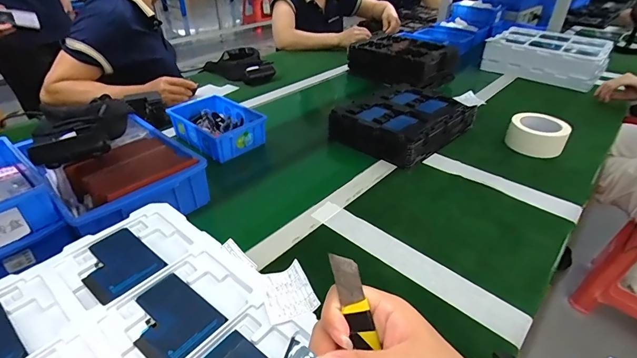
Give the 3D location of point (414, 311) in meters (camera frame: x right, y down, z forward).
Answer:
(0.065, 0.091, 0.245)

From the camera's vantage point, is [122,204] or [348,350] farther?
[122,204]

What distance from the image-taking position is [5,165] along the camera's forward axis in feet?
1.835

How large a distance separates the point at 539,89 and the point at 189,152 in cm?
101.3

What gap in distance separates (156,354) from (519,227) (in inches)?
20.78

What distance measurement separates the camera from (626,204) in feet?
3.550

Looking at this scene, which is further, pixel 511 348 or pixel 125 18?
pixel 125 18

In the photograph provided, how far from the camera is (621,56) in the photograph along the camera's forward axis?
4.337ft

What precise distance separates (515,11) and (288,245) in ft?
4.795

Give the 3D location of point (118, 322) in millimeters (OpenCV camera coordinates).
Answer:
(-184, 132, 329)

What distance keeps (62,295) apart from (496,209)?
1.953 ft

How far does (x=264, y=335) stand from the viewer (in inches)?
12.69

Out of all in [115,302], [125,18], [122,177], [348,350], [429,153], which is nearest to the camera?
[348,350]

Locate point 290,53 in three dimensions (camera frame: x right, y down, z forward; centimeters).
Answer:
(-10.5, -47.7, 135.8)

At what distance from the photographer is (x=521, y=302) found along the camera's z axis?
0.444m

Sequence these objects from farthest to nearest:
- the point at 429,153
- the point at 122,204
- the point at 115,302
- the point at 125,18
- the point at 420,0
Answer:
the point at 420,0 → the point at 125,18 → the point at 429,153 → the point at 122,204 → the point at 115,302

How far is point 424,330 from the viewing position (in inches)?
9.22

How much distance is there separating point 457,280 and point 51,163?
0.619m

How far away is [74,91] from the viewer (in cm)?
89.6

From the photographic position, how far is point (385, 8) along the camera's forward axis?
4.936 ft

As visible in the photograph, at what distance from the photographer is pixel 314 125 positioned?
1651 millimetres

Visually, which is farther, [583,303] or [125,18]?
[583,303]

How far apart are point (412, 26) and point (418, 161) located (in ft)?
3.371
